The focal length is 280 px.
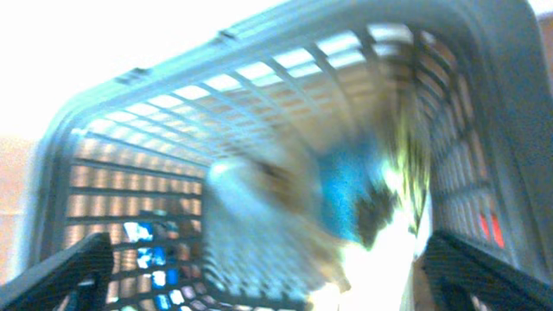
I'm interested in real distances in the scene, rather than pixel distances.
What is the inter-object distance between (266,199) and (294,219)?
2.24 inches

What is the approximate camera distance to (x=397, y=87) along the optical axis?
0.257m

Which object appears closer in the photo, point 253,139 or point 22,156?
point 253,139

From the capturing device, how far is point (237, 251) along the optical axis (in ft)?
1.496

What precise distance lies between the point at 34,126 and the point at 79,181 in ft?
1.753

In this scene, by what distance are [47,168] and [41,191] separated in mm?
25

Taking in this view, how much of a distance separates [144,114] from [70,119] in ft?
0.264

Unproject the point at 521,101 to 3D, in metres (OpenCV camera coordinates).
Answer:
(0.109, -0.023, 0.123)

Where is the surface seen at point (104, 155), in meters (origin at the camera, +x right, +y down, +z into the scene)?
(-0.216, 0.002, 0.357)

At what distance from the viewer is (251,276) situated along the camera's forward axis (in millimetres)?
436

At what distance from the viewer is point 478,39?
139mm

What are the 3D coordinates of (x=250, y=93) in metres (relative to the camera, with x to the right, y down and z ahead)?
(-0.023, -0.059, 0.273)

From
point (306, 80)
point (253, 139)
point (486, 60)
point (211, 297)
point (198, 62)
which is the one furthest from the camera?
point (211, 297)

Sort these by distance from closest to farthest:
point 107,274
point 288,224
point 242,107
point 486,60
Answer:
point 107,274, point 486,60, point 242,107, point 288,224

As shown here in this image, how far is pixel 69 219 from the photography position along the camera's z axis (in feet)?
1.045

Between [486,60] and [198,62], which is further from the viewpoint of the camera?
[198,62]

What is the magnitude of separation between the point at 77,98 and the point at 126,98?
0.218 ft

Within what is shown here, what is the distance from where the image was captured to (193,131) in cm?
36.5

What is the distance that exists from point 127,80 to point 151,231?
23.2 cm

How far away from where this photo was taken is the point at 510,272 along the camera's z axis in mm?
65

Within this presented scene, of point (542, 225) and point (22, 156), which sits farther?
point (22, 156)

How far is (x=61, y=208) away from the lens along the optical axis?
0.313 metres

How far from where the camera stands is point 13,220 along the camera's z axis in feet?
2.433
